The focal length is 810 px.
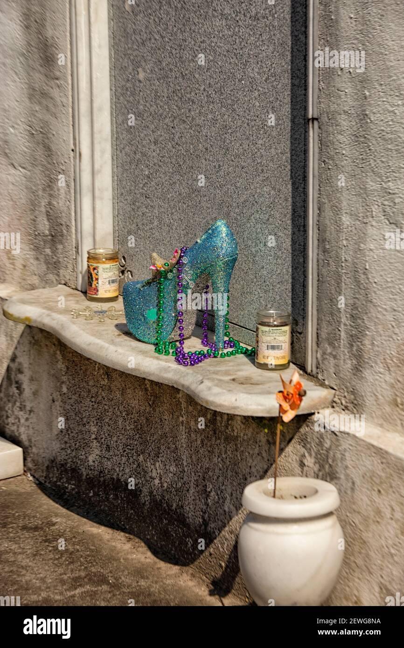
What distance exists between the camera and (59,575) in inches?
120

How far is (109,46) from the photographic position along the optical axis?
3.57 meters

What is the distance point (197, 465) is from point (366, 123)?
137 centimetres

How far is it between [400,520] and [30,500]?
209 centimetres

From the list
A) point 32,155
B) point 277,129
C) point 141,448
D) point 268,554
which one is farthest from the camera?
point 32,155

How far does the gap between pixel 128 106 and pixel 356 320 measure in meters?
1.68

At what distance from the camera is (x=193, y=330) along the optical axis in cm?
308

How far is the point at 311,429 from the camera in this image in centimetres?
242

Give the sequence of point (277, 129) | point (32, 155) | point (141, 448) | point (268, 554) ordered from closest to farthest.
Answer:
1. point (268, 554)
2. point (277, 129)
3. point (141, 448)
4. point (32, 155)

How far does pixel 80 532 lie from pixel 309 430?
1.37 metres

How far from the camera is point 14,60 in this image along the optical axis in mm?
3807

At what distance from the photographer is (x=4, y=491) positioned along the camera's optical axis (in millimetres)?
3865

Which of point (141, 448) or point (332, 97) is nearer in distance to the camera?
point (332, 97)

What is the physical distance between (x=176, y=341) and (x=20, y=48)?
5.87 feet

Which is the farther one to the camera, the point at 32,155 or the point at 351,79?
the point at 32,155

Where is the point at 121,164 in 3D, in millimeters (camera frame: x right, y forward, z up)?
(-360, 3584, 709)

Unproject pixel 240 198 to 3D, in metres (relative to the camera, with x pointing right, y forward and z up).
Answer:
(0.13, 2.81, 0.44)

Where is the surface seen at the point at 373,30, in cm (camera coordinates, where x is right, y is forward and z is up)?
(45, 212, 78)

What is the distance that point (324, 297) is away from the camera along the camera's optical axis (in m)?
2.40

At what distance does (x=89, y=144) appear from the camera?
12.0ft

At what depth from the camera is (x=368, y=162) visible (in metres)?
2.19

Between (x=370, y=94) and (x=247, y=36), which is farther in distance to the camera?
(x=247, y=36)

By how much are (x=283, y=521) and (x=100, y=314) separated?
58.3 inches
